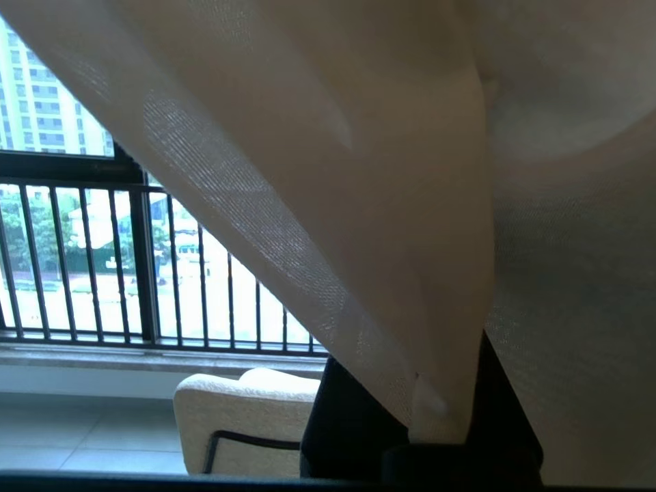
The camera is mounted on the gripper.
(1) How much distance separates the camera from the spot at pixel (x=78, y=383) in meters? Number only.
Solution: 2.1
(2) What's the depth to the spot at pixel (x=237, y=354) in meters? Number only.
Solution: 2.1
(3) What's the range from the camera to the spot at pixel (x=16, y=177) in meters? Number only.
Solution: 2.0
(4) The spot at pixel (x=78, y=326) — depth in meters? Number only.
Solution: 2.2
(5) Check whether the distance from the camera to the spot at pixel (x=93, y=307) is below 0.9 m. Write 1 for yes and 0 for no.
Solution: 0
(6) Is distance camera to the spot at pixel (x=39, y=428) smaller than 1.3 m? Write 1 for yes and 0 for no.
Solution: 0
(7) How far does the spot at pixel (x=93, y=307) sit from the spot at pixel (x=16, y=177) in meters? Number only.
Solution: 0.7
